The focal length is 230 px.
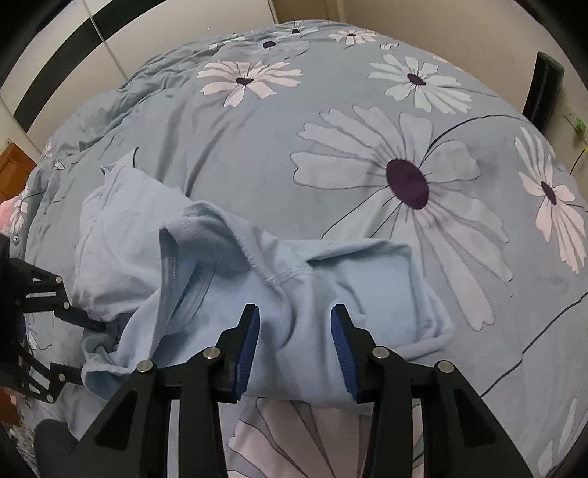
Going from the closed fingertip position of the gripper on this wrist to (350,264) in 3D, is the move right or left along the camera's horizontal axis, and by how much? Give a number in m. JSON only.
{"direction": "right", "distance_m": 0.041}

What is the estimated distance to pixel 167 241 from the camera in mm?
133

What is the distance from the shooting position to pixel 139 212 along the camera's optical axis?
0.654ft

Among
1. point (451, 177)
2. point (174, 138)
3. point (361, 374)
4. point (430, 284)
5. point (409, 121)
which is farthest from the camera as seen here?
point (174, 138)

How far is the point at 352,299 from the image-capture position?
0.146m

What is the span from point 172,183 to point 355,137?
0.221 meters

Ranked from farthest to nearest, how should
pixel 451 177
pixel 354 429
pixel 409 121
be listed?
pixel 409 121, pixel 451 177, pixel 354 429

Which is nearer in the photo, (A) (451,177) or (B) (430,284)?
(B) (430,284)

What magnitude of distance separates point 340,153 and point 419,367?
19.7 cm

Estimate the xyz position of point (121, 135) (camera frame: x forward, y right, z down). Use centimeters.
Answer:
(42.5, -47.2, -32.2)

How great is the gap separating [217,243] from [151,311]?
0.081 m

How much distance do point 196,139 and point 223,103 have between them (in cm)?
10.1

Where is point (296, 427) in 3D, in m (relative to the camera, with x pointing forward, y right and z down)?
(0.123, 0.003, 0.124)

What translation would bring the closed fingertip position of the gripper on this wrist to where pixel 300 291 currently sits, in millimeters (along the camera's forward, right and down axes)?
(6, 4, -12)

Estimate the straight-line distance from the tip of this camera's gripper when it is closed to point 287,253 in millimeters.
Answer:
39

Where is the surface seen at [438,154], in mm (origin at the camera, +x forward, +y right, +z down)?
(181, 151, -100)

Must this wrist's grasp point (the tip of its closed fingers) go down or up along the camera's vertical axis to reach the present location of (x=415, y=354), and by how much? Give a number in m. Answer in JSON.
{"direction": "down", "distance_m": 0.025}

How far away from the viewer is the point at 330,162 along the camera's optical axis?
20.3 centimetres

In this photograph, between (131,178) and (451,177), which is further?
(131,178)

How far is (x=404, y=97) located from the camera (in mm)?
228

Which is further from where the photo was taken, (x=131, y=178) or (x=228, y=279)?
(x=131, y=178)

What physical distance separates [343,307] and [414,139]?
20.1cm

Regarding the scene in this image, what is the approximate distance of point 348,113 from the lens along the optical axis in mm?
230

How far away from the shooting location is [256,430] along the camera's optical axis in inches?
4.97

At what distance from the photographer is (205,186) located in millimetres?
228

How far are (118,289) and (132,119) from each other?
58.0 centimetres

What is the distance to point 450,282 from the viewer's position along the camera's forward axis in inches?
5.48
